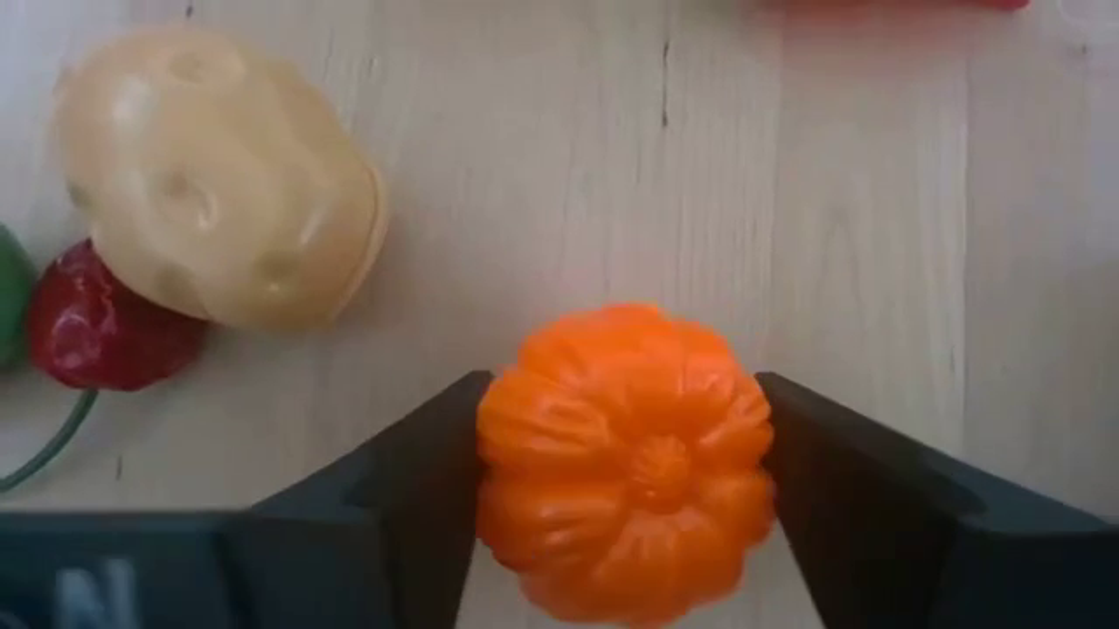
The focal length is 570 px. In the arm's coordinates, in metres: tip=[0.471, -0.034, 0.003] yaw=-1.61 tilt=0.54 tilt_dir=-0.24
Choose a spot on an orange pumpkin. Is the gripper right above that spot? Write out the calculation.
Orange pumpkin: at (626, 430)
Where the gripper would land: (611, 406)
Gap right in the picture ≈ -0.003 m
Gap up in the picture ≈ -0.004 m
Picture right, in the arm's axes = (cos(yaw), sin(yaw)) = (cos(-1.61), sin(-1.61)) = (-0.039, -0.999)
Picture up, in the arm's axes = (-sin(yaw), cos(yaw)) = (0.999, -0.039)
Move = gap right * picture right + gap up * picture up = -0.003 * (-0.039, -0.999) + (-0.004) * (0.999, -0.039) = (-0.004, 0.003) m
Target = tip + move = (0.471, -0.034) + (-0.004, 0.003) = (0.467, -0.031) m
Length of the move = sqrt((-0.004)^2 + 0.003^2) = 0.005 m
Lined up (within 0.02 m)? 0.005 < 0.02, so yes
